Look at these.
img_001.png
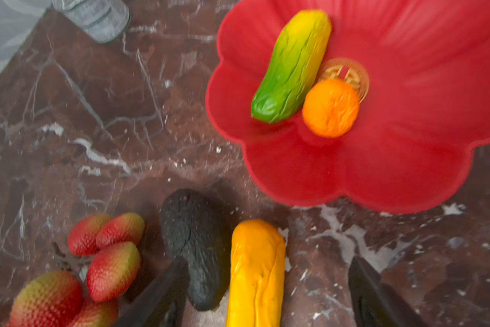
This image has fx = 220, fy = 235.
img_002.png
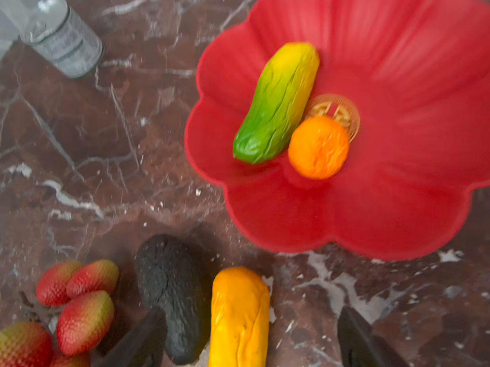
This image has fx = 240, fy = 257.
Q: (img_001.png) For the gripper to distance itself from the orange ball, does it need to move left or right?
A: Left.
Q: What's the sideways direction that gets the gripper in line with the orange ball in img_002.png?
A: Right.
